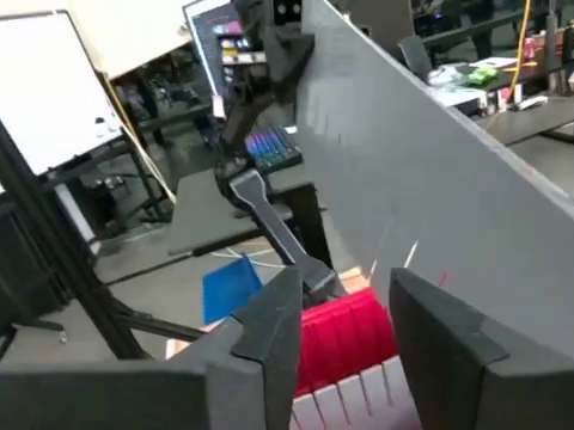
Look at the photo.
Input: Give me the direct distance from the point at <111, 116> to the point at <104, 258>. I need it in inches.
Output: Just about 45.9 in.
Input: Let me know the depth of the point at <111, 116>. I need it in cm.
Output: Approximately 273.2 cm.
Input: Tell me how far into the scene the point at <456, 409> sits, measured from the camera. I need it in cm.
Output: 6.6 cm.
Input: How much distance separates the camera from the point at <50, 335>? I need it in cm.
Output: The depth is 235.4 cm.
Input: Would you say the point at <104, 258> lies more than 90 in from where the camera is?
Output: yes
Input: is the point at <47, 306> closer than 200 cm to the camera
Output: no
